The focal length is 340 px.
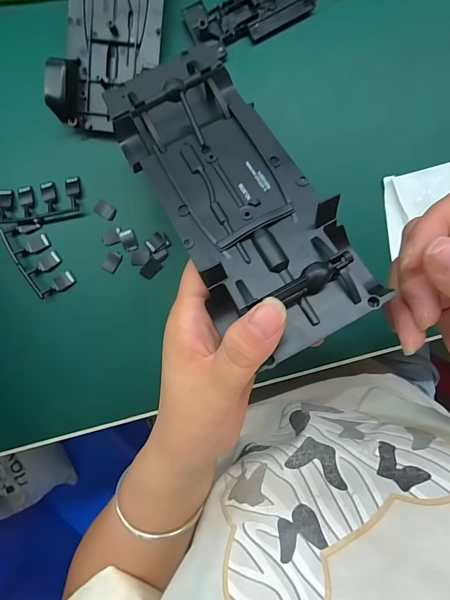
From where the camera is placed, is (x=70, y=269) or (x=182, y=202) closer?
(x=182, y=202)

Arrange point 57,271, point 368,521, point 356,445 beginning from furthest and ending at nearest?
point 57,271 → point 356,445 → point 368,521

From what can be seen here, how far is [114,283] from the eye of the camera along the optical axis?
27.4 cm

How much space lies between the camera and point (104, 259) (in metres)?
0.270

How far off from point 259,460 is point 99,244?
0.639 feet

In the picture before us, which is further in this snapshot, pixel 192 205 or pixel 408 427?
pixel 408 427

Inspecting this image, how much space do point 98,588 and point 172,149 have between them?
27.0 cm

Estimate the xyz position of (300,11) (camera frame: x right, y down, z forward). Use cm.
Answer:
(5.7, -21.7, 25.9)

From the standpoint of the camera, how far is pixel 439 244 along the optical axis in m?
0.131

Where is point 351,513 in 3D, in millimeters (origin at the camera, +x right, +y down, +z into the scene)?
(59, 100, 161)

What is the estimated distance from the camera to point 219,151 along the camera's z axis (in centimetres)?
17.9

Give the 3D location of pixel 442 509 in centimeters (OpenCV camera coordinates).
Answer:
(10.0, 9.6, 15.8)

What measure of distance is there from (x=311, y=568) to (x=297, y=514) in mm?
21

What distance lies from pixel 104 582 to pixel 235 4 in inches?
16.18

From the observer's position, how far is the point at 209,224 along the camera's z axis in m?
0.166

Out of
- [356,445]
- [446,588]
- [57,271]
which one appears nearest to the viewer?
[446,588]

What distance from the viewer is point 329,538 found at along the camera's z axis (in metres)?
0.156

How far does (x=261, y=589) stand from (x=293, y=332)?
0.118 m

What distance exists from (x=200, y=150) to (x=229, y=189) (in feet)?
0.097

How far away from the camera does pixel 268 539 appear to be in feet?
0.544

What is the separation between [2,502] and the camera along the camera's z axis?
35.87 inches

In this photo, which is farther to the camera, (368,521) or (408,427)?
(408,427)

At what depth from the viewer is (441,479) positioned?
16.6 cm
